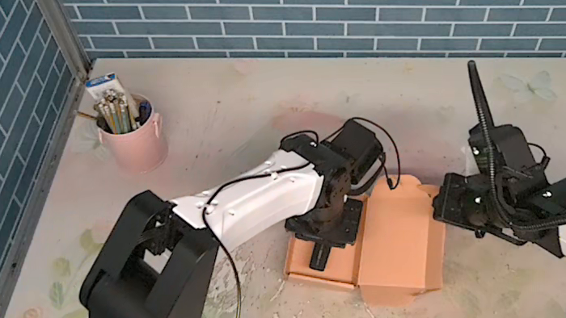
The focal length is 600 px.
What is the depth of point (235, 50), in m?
1.25
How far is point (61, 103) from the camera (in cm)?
121.6
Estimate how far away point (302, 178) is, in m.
0.63
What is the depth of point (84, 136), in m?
1.12
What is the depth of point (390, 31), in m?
1.21
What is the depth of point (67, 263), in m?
0.96
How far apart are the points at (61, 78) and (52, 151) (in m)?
0.15
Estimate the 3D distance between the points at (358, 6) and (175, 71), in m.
0.40
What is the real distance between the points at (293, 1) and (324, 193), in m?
0.57
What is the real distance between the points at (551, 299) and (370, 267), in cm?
28.3
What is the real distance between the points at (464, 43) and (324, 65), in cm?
29.5
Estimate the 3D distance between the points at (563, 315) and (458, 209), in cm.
27.0
